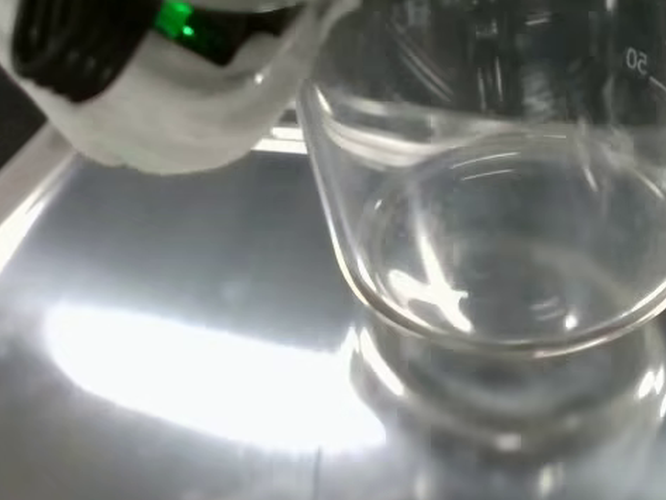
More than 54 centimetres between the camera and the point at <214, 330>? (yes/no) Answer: no
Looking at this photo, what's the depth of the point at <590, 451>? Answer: 21.0 centimetres
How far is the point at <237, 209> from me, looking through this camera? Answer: 29.2 centimetres
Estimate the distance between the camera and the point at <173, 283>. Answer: 26.6 centimetres
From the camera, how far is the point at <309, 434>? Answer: 21.9 centimetres
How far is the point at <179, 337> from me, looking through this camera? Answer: 24.9 centimetres
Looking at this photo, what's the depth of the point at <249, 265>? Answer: 27.0 centimetres
